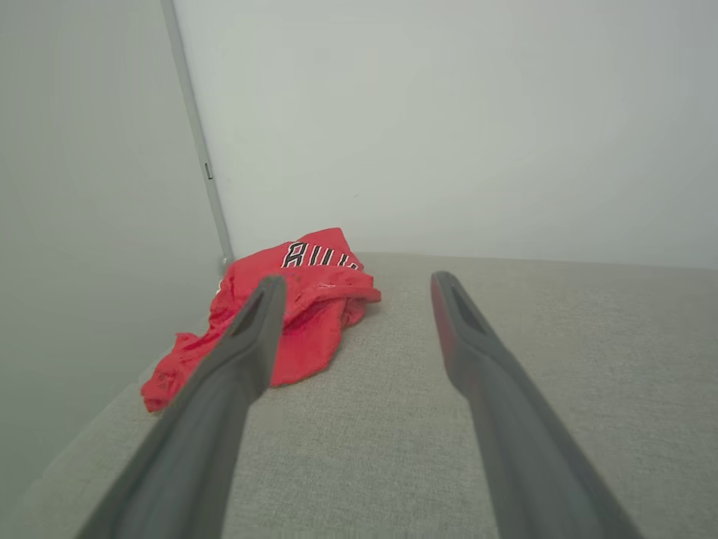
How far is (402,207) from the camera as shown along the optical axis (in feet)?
2.39

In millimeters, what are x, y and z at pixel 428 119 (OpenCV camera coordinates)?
(125, -270, 644)

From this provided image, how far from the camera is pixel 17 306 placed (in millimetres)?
490

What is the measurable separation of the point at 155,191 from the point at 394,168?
0.45 meters

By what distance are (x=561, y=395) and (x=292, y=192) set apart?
65.1 cm

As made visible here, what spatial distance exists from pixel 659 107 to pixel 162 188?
0.87 meters

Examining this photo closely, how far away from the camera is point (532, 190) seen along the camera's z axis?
2.100 feet

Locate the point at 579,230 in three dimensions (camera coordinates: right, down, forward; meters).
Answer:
(0.401, -0.071, 0.642)

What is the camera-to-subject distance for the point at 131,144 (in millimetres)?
633

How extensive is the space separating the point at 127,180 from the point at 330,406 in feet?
1.86

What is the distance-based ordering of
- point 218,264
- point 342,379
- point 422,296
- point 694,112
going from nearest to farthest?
point 342,379 → point 422,296 → point 694,112 → point 218,264

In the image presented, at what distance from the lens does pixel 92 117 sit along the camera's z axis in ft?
1.85

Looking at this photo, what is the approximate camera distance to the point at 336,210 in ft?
2.55

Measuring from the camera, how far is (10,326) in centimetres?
48.4

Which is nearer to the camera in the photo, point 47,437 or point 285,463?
point 285,463

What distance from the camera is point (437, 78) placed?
61.1cm

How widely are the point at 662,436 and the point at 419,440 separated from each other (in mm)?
165

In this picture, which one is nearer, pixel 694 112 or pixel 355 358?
pixel 355 358

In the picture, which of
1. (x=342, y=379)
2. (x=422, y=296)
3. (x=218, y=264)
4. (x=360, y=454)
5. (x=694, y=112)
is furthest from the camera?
(x=218, y=264)

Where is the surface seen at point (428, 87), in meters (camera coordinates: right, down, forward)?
(0.122, -0.317, 0.621)

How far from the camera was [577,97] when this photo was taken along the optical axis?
55.9cm

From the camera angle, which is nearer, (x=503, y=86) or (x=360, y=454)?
(x=360, y=454)

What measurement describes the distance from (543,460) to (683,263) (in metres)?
0.78
